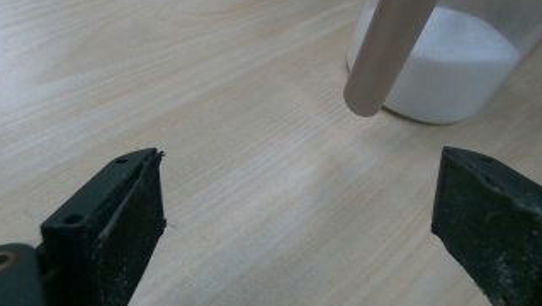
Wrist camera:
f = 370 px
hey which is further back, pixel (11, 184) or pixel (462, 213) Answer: Pixel (11, 184).
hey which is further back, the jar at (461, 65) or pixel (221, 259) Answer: The jar at (461, 65).
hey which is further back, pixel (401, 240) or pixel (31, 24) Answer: Pixel (31, 24).
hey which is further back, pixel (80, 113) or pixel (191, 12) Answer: Pixel (191, 12).
